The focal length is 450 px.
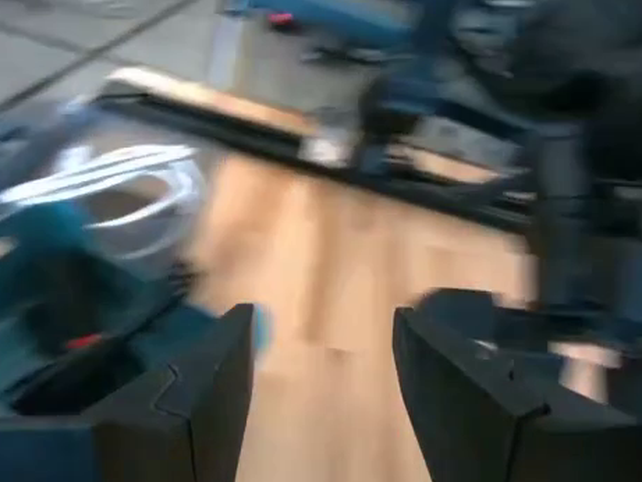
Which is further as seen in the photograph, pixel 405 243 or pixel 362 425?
pixel 405 243

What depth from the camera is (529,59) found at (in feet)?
0.968

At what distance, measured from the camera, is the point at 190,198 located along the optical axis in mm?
395

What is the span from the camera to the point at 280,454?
0.313 m

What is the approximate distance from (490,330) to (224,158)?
0.433 meters

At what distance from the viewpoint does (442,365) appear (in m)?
0.081

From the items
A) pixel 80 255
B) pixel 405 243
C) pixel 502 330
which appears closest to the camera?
pixel 502 330

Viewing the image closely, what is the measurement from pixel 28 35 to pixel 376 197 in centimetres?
301.7

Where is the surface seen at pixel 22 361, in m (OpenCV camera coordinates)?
(-0.217, 0.088, 0.309)

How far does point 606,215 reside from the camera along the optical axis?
0.256m

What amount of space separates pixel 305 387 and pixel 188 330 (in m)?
0.104

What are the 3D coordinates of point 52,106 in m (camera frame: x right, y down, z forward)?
(-0.278, -0.140, 0.444)

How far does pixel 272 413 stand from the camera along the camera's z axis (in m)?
0.336

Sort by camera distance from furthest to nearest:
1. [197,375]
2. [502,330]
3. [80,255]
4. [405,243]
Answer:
[405,243] > [80,255] > [502,330] > [197,375]

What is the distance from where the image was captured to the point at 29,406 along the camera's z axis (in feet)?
0.832

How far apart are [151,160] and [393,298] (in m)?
0.272

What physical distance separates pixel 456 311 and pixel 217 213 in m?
0.318

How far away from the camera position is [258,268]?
0.451m

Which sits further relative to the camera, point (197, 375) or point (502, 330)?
point (502, 330)

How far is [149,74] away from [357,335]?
0.551 meters

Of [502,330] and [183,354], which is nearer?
[183,354]

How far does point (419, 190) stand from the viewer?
609 mm

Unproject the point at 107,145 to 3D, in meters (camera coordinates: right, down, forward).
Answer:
(-0.263, -0.118, 0.535)
